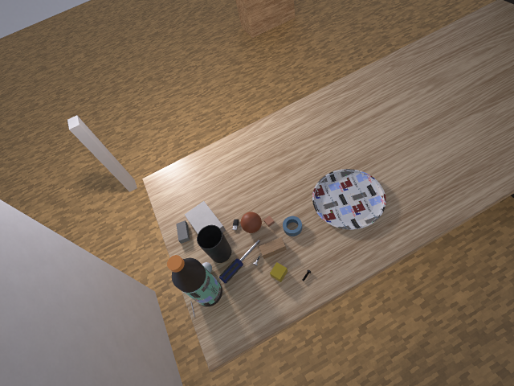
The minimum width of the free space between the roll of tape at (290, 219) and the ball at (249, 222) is 55 mm.
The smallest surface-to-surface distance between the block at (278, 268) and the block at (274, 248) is 30 mm.
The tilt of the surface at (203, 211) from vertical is 90°.
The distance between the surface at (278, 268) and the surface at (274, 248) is 55 mm.
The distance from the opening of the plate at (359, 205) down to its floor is 13 mm.
